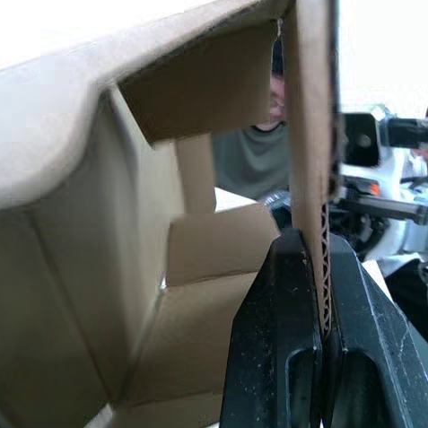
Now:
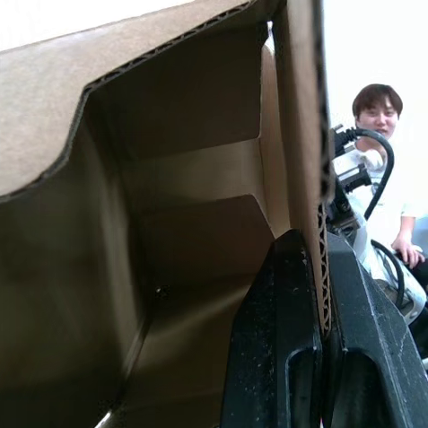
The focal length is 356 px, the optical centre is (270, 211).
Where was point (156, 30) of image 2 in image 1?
on the gripper
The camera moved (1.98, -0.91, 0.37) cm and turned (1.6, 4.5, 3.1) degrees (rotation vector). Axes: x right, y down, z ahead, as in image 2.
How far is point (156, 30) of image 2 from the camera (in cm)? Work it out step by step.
Same point in image 1: it moves with the camera, so can't triangulate
Depth ≈ 5.8 cm
